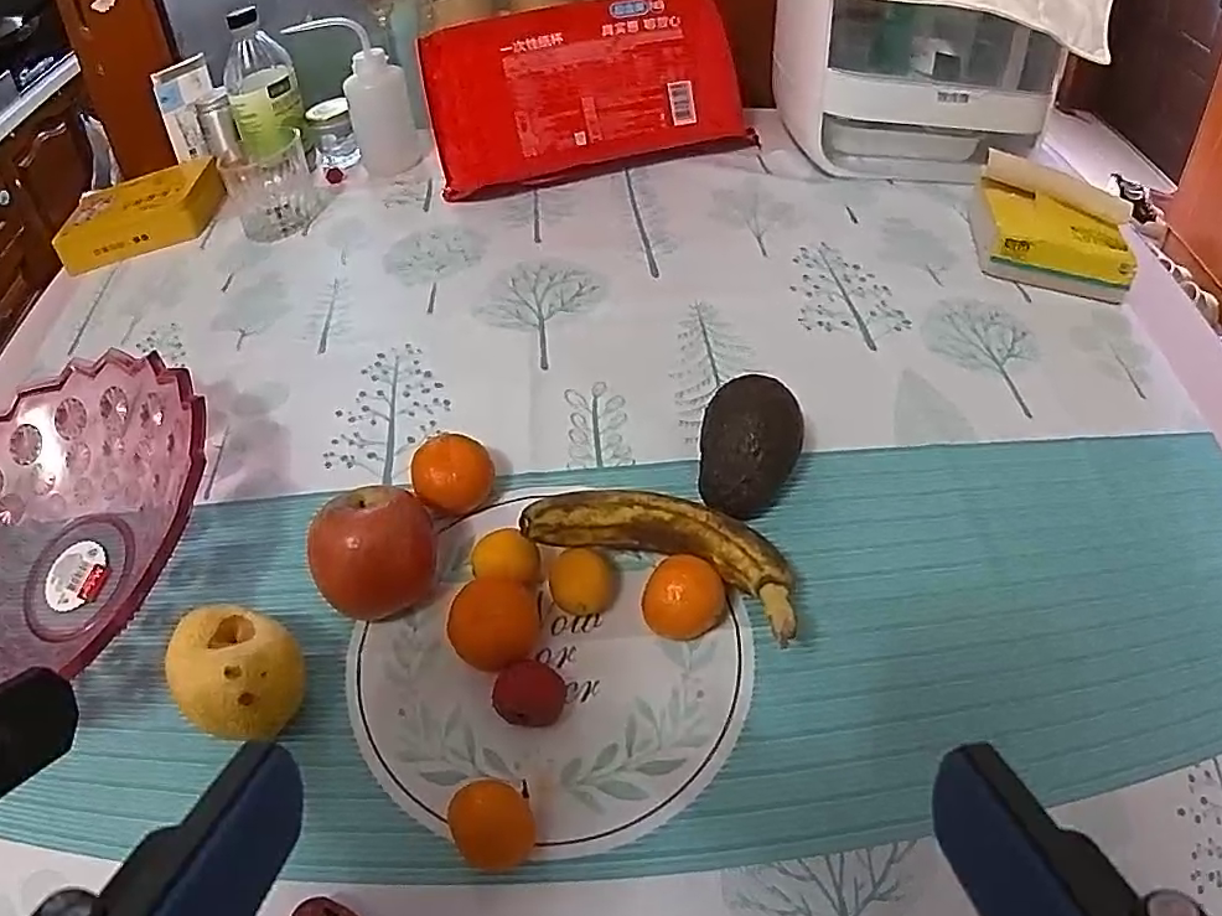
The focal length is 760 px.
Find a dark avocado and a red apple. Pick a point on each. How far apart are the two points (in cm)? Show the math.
Dark avocado: pixel (749, 449), depth ≈ 38.4 cm
Red apple: pixel (369, 543), depth ≈ 34.8 cm
Offset across the image ≈ 19.1 cm
Depth offset = 38.4 − 34.8 = 3.6 cm
Total distance = √(offset across the image² + depth offset²) = √(19.1² + 3.6²) = 19.4 cm
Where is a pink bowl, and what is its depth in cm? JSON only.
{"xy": [40, 538], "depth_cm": 41.6}
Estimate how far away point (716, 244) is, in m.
0.564
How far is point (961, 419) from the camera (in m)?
0.449
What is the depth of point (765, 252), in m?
0.557
